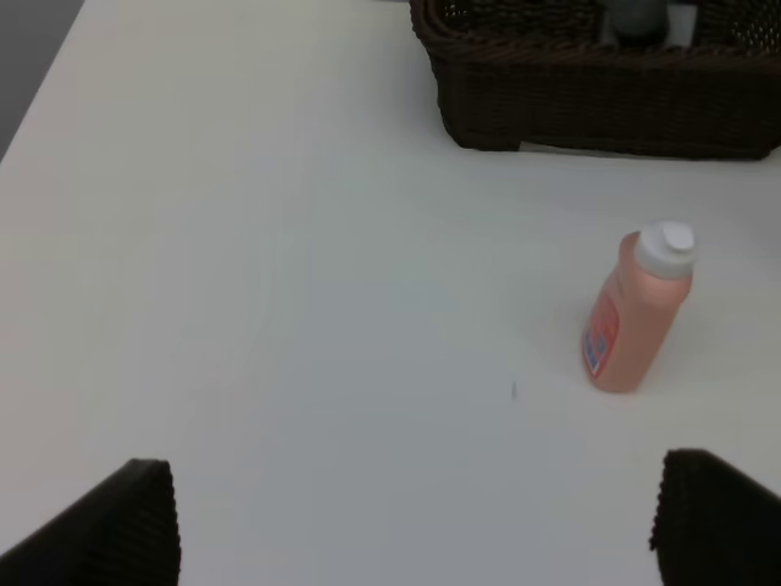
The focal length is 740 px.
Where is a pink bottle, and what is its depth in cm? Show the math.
Position in the image: (643, 293)
Endpoints: (603, 289), (672, 318)
Size in pixels = sqrt((672 - 603)**2 + (318 - 289)**2) = 75 px
Physical size ~ 3.8 cm
Depth = focal length * physical size / size in pixels = 740 * 3.8 / 75 = 37.5 cm
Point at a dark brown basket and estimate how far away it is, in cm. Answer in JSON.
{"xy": [525, 72], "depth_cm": 46.1}
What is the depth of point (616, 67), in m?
0.445
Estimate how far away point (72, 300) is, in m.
0.443
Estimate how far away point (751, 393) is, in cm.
41.3
